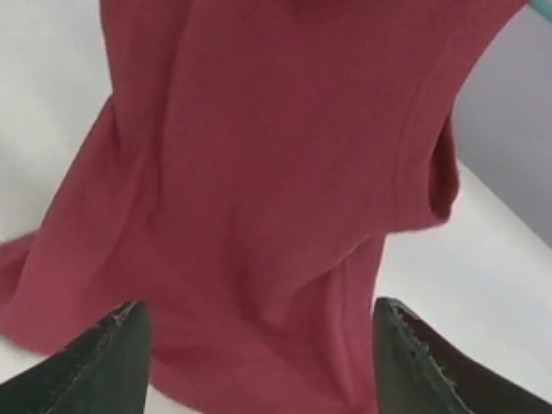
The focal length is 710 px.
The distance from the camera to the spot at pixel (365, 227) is 445 mm.
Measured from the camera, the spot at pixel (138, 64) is 509 mm away.
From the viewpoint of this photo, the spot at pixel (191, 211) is 525 mm away.
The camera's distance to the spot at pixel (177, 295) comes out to 558 mm.
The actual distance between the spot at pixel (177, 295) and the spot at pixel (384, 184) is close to 212 mm.
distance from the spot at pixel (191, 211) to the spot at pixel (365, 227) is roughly 143 mm
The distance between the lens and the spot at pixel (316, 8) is 401 mm.
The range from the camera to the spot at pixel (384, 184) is 424 mm.
